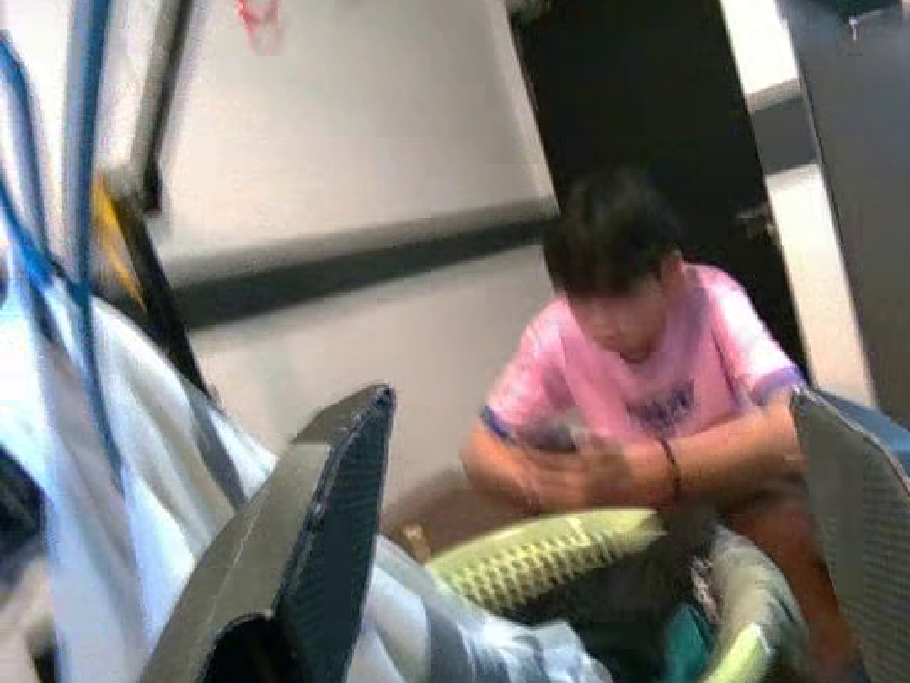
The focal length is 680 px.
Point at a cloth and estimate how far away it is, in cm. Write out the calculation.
Pixel: (717, 363)
Opposite edges: (487, 402), (766, 330)
Size in the image = √((766 − 487)² + (402 − 330)²) = 288 px
Real size ≈ 40.4 cm
Distance = focal length × real size ÷ size in the image = 680 × 40.4 ÷ 288 = 95.4 cm
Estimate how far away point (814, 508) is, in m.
0.10
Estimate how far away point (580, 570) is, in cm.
54.5
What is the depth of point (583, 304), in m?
0.84
